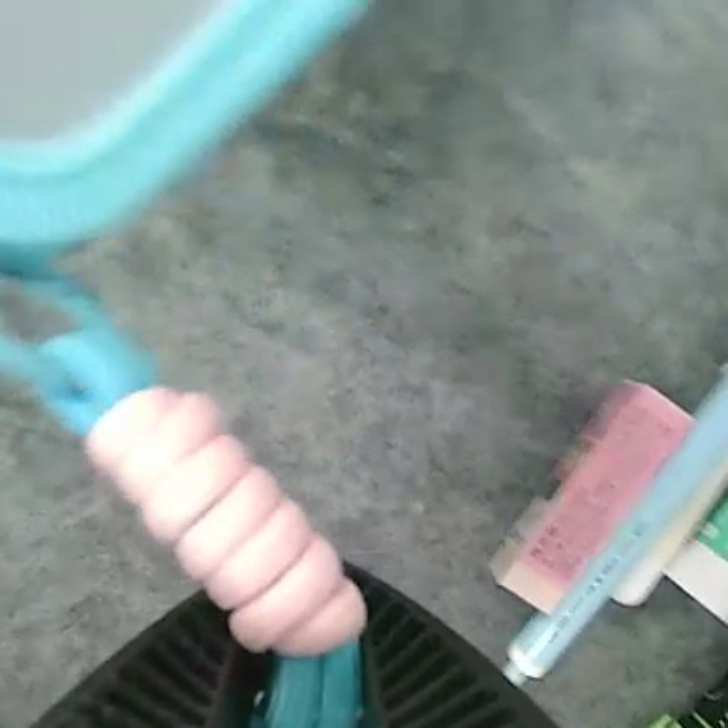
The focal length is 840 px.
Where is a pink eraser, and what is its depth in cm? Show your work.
Pixel: (638, 426)
Edges: (518, 595), (662, 394)
Apparent span = sqrt((662 - 518)**2 + (595 - 394)**2) = 247 px
Physical span ~ 5.9 cm
Depth = focal length * physical span / apparent span = 840 * 5.9 / 247 = 20.1 cm
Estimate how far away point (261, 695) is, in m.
0.12
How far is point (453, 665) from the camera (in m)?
0.11
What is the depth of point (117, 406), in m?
0.10
